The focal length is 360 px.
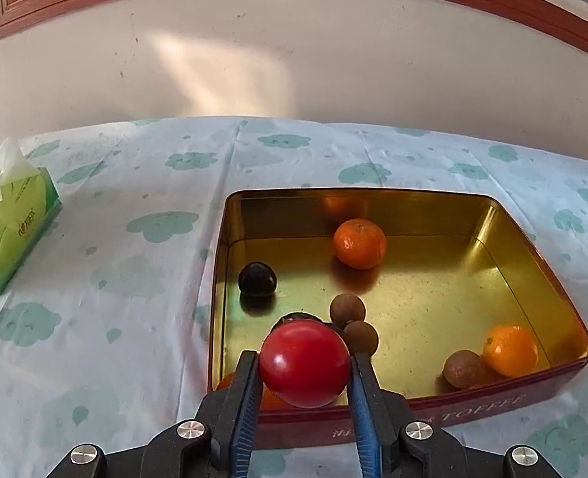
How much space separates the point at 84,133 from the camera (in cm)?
49.6

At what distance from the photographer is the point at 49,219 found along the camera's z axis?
0.318m

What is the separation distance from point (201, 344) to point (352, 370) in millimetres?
147

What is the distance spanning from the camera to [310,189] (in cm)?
27.8

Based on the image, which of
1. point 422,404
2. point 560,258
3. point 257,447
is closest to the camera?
point 422,404

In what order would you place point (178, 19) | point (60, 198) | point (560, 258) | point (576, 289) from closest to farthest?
point (576, 289) → point (560, 258) → point (60, 198) → point (178, 19)

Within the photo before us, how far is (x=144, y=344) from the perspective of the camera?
220 mm

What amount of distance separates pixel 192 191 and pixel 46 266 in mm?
168

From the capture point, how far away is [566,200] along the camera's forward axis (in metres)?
0.399

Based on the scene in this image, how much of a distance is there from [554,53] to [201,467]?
799 mm

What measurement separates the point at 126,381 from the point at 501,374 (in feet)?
0.807

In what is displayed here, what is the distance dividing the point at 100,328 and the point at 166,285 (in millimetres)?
62

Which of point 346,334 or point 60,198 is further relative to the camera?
point 60,198

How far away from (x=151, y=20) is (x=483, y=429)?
717 mm

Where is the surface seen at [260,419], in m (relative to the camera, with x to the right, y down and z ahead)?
(-0.015, 0.078, 0.142)

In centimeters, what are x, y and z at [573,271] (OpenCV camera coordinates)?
(28.8, 2.7, 28.7)

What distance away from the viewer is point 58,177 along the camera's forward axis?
39.7 centimetres

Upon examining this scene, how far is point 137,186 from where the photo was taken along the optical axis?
0.372 metres

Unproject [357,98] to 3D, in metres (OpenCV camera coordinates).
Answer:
(0.112, -0.254, 0.606)

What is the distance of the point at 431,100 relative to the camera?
0.594 meters

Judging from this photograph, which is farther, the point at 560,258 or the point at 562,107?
the point at 562,107

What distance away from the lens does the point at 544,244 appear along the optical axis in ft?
1.046

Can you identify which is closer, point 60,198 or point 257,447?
point 257,447
